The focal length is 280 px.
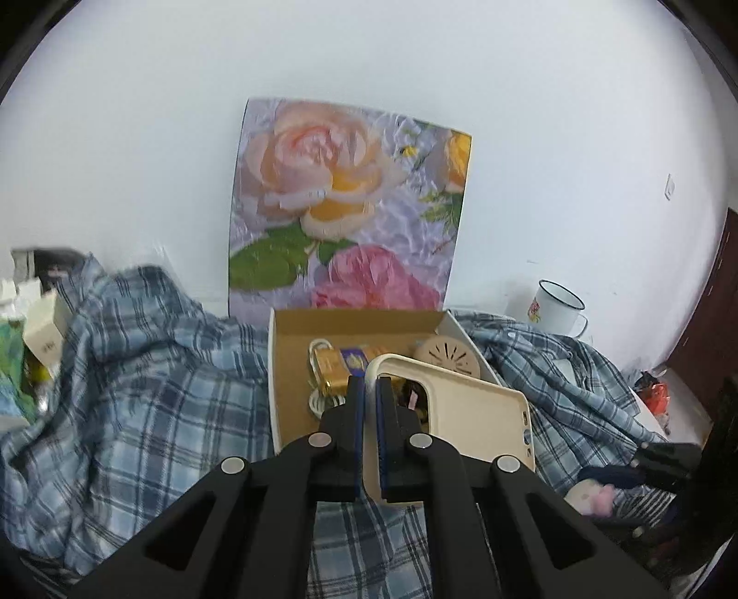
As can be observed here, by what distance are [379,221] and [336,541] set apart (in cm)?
34.1

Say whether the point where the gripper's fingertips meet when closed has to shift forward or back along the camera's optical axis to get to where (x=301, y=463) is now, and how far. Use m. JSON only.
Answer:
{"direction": "back", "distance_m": 0.062}

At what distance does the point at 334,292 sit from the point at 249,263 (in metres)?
0.115

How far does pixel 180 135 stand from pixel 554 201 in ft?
2.110

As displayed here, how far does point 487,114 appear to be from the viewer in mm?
334

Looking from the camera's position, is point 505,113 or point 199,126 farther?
point 505,113

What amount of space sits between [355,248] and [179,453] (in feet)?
0.988

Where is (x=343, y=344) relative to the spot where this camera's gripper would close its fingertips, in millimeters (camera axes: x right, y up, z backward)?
(-31, -7, -219)

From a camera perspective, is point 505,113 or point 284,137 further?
point 505,113

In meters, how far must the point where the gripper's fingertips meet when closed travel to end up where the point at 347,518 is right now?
0.140

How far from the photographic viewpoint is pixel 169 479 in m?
0.163

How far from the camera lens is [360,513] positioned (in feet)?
0.613

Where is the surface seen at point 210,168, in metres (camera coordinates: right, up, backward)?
(-0.206, 0.185, -0.293)

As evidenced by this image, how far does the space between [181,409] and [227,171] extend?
288 mm

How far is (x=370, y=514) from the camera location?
188mm

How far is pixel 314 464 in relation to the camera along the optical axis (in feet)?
0.234

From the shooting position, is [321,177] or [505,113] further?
[505,113]

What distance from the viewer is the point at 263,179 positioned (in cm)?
29.4

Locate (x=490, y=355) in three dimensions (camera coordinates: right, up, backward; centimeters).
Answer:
(17.1, -6.2, -37.1)

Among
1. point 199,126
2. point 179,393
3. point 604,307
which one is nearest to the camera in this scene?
point 179,393

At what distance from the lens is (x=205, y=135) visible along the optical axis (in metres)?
0.266

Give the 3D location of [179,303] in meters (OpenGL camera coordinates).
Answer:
(-0.244, 0.010, -0.306)

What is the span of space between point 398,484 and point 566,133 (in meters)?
0.620

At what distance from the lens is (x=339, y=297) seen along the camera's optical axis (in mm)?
367

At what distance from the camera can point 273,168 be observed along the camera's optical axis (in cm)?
29.2

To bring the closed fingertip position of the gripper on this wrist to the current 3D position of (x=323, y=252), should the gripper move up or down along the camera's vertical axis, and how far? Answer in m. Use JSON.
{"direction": "up", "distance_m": 0.107}

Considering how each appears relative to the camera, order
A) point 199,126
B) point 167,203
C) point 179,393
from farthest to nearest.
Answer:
point 167,203
point 199,126
point 179,393
